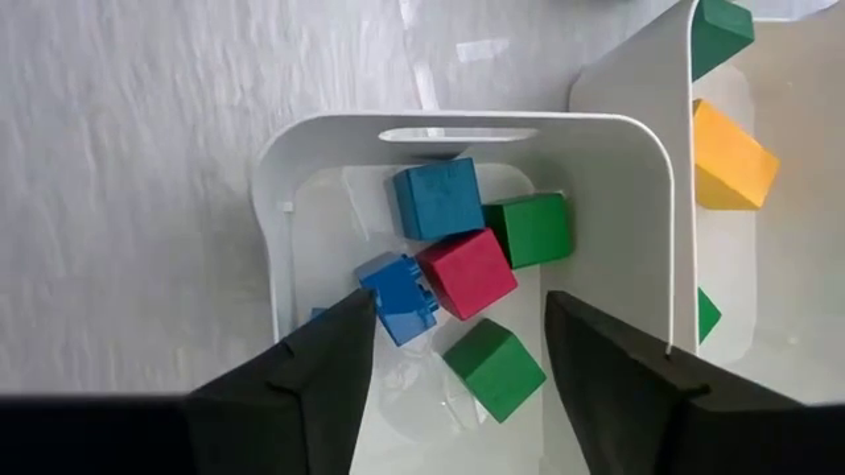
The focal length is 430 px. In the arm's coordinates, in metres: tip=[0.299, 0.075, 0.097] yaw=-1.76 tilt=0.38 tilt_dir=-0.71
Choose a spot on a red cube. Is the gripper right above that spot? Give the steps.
Red cube: at (465, 275)
Spot straight below the gripper: (415, 277)
Gap right in the image ≈ 0.021 m
Gap up in the image ≈ 0.000 m
Image right, in the arm's axes = (cos(yaw), sin(yaw)) = (cos(-1.76), sin(-1.76)) = (-0.188, -0.982)
Image up, in the arm's axes = (-sin(yaw), cos(yaw)) = (0.982, -0.188)
Move = gap right × image right + gap up × image up = 0.021 × (-0.188, -0.982) + 0.000 × (0.982, -0.188) = (-0.004, -0.021) m
Target = tip + move = (0.299, 0.075) + (-0.004, -0.021) = (0.295, 0.054) m
Distance to move = √((-0.004)² + (-0.021)²) = 0.021 m
Lined up (within 0.02 m)? 0.021 ≥ 0.02, so no
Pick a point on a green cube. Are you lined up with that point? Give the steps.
Green cube: at (530, 230)
Spot straight below the gripper: (415, 277)
Gap right in the image ≈ 0.052 m
Gap up in the image ≈ 0.019 m
Image right, in the arm's axes = (cos(yaw), sin(yaw)) = (cos(-1.76), sin(-1.76)) = (-0.188, -0.982)
Image up, in the arm's axes = (-sin(yaw), cos(yaw)) = (0.982, -0.188)
Move = gap right × image right + gap up × image up = 0.052 × (-0.188, -0.982) + 0.019 × (0.982, -0.188) = (0.009, -0.055) m
Target = tip + move = (0.299, 0.075) + (0.009, -0.055) = (0.308, 0.020) m
Distance to move = √(0.009² + (-0.055)²) = 0.056 m
Lined up (within 0.02 m)? 0.056 ≥ 0.02, so no
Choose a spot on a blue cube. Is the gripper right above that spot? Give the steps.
Blue cube: at (439, 198)
Spot straight below the gripper: (415, 277)
Gap right in the image ≈ 0.010 m
Gap up in the image ≈ 0.032 m
Image right, in the arm's axes = (cos(yaw), sin(yaw)) = (cos(-1.76), sin(-1.76)) = (-0.188, -0.982)
Image up, in the arm's axes = (-sin(yaw), cos(yaw)) = (0.982, -0.188)
Move = gap right × image right + gap up × image up = 0.010 × (-0.188, -0.982) + 0.032 × (0.982, -0.188) = (0.030, -0.016) m
Target = tip + move = (0.299, 0.075) + (0.030, -0.016) = (0.329, 0.059) m
Distance to move = √(0.030² + (-0.016)²) = 0.034 m
Lined up (within 0.02 m)? 0.034 ≥ 0.02, so no
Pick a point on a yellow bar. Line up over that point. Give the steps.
Yellow bar: at (729, 156)
Spot straight below the gripper: (415, 277)
Gap right in the image ≈ 0.163 m
Gap up in the image ≈ 0.057 m
Image right, in the arm's axes = (cos(yaw), sin(yaw)) = (cos(-1.76), sin(-1.76)) = (-0.188, -0.982)
Image up, in the arm's axes = (-sin(yaw), cos(yaw)) = (0.982, -0.188)
Move = gap right × image right + gap up × image up = 0.163 × (-0.188, -0.982) + 0.057 × (0.982, -0.188) = (0.025, -0.171) m
Target = tip + move = (0.299, 0.075) + (0.025, -0.171) = (0.324, -0.096) m
Distance to move = √(0.025² + (-0.171)²) = 0.173 m
Lined up before moving (within 0.02 m)? 0.173 ≥ 0.02, so no
